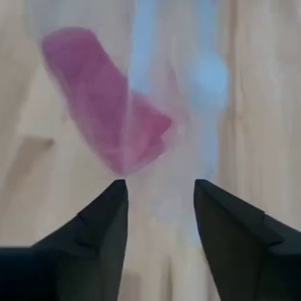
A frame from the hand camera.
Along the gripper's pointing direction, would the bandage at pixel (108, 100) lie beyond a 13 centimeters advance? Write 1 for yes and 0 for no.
1
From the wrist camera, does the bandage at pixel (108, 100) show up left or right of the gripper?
left
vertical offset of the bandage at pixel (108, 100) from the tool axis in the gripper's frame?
0.6 centimeters up
